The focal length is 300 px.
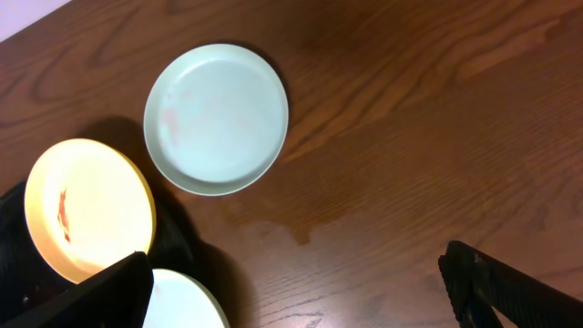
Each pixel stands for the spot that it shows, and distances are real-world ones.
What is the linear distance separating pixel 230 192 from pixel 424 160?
8.83 inches

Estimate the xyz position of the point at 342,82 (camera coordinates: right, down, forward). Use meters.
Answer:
(0.063, -0.096, 0.351)

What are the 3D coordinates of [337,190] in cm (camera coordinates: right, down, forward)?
(5.6, 3.3, 34.4)

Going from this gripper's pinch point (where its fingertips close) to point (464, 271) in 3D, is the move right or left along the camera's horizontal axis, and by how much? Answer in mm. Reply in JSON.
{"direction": "right", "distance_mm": 50}

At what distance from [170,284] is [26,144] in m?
0.302

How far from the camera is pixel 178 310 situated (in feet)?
1.164

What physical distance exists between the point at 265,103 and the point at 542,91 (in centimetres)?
30.4

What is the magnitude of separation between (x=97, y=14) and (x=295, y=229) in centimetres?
41.0

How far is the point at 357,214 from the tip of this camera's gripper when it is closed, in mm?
257

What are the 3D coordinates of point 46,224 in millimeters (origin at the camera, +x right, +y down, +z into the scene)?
(-318, 81, 383)

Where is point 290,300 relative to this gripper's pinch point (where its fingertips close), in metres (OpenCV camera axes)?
(0.002, 0.126, 0.249)

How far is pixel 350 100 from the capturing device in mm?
348

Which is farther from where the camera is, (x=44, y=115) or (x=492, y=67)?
(x=44, y=115)

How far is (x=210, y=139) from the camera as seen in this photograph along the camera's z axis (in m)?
0.370

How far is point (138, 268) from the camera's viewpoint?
8.9cm

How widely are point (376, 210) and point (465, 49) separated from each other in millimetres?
208

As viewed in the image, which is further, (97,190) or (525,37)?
(97,190)

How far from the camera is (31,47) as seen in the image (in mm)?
432

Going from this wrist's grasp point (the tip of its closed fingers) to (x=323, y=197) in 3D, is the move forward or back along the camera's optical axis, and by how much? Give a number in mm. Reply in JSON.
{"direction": "forward", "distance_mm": 251}

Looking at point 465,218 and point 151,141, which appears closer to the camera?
point 465,218

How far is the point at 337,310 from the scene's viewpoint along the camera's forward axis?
1.095 ft

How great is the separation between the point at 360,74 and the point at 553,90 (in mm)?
203

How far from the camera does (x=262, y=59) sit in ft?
1.163

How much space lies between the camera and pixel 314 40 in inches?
14.20

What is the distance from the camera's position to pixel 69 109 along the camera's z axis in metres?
0.414
